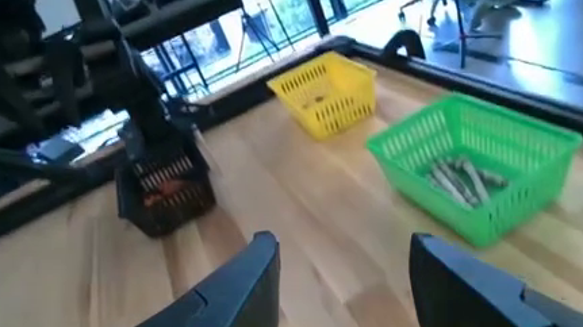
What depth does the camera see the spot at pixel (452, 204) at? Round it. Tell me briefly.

0.32 metres, roughly.

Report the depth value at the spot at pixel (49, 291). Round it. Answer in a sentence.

That's 0.52 metres.

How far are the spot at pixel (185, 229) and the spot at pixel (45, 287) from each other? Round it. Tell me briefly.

Estimated: 0.18 metres.

